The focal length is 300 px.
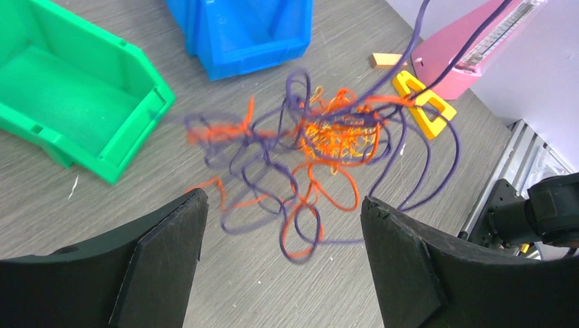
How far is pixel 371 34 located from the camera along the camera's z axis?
577mm

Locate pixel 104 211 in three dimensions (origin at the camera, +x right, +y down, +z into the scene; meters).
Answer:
(-0.188, 0.047, 0.297)

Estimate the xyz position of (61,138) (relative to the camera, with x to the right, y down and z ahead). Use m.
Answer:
(-0.186, -0.021, 0.237)

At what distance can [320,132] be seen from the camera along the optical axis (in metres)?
0.407

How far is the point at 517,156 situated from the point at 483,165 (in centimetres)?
11.5

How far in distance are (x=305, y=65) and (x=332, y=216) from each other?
0.809 ft

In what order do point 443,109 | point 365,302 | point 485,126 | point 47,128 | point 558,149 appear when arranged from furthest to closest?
point 558,149 > point 485,126 > point 443,109 > point 365,302 > point 47,128

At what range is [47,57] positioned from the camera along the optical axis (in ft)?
1.091

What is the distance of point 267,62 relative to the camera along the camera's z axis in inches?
16.10

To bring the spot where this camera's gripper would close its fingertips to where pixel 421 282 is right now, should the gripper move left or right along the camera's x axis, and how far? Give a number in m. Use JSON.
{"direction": "right", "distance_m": 0.040}

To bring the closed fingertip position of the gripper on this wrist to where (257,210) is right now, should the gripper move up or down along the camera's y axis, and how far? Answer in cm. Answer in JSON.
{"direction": "down", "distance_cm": 3.6}

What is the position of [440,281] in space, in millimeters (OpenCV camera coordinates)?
(37, 29, 73)

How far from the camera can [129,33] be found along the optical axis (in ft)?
1.264

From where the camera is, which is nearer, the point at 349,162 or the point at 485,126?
the point at 349,162

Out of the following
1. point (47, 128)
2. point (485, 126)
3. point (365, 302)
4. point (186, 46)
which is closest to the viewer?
point (47, 128)

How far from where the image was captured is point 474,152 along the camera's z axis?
0.551 metres

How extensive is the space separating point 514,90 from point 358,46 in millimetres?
374

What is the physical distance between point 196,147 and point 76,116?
130 millimetres

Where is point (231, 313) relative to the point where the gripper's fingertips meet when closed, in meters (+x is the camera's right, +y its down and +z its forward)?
(-0.056, 0.135, 0.153)

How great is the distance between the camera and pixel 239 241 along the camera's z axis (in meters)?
0.334

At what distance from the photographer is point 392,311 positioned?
0.104 meters

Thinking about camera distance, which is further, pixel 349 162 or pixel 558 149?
pixel 558 149

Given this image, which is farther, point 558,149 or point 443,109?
point 558,149

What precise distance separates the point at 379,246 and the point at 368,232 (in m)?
0.016

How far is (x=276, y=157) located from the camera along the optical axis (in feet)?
1.288

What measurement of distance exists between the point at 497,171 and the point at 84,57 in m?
0.671

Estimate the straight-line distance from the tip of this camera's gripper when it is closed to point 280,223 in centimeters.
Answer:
21.7
